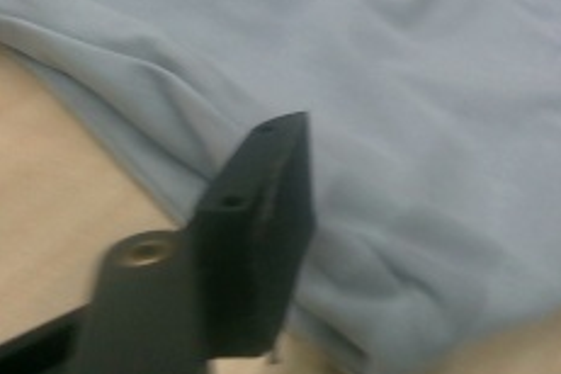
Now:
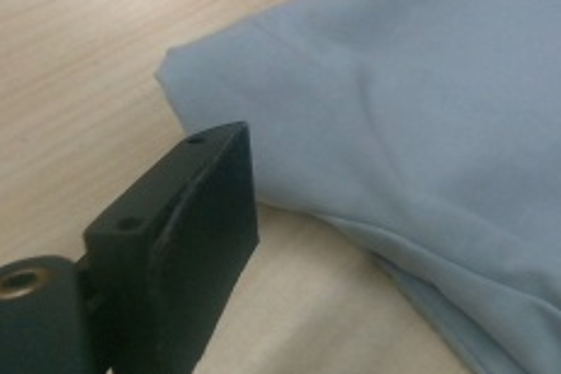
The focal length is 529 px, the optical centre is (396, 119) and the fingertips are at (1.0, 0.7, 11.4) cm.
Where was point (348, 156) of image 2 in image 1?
out of view
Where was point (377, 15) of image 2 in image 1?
out of view
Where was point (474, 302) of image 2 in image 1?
[88, 69]
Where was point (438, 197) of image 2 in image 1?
out of view
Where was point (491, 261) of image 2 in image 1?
[104, 33]
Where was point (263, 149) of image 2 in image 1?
out of view
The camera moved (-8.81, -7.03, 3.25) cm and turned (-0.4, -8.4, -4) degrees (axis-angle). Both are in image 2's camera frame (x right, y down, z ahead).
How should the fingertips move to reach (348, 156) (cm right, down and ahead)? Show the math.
Match in image 1: out of view, so can't triangulate
Estimated depth ≈ 14.6 cm
Right of the camera = (x - centre x) · depth / focal length = (348 - 396) · 14.6 / 529 = -1.3 cm
Down from the camera = (y - centre y) · depth / focal length = (156 - 119) · 14.6 / 529 = 1.0 cm
Offset = (right, down, depth) - fingertips = (-1.3, 1.0, 14.6) - (1.0, 0.7, 11.4) = (-2.3, 0.3, 3.2) cm
Would the fingertips close on that exact spot? no
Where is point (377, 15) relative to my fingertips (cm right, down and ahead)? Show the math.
Match in image 1: out of view, so can't triangulate
Estimated depth ≈ 19.5 cm
Right of the camera = (x - centre x) · depth / focal length = (377 - 396) · 19.5 / 529 = -0.7 cm
Down from the camera = (y - centre y) · depth / focal length = (15 - 119) · 19.5 / 529 = -3.8 cm
Offset = (right, down, depth) - fingertips = (-0.7, -3.8, 19.5) - (1.0, 0.7, 11.4) = (-1.7, -4.5, 8.1) cm
Would the fingertips close on that exact spot? no
